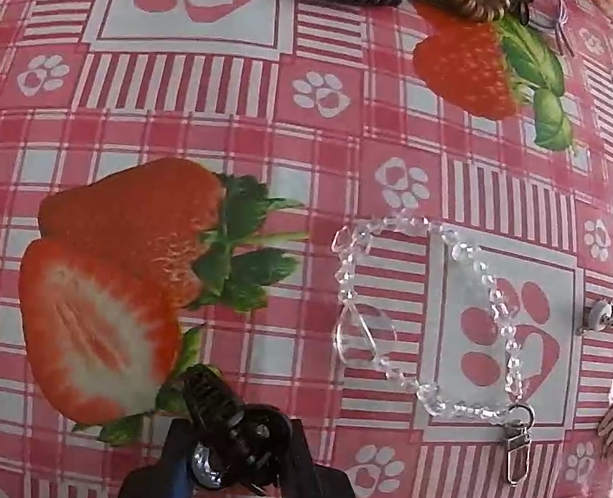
How much further from the lens than pixel 192,387 is pixel 425,51? Report lengths in cm. Subtracting the depth of pixel 192,387 from that of pixel 425,51 gives 4.4 cm.
camera to pixel 602,462 distance pls
Report lengths in cm. Along the camera's viewing axis, pixel 602,462 is 14.5 cm out.
How much larger is the depth of pixel 207,94 than that of pixel 24,302? Report lengths in cm. Depth-wise, pixel 207,94 exceeds pixel 24,302 by 2.4 cm.
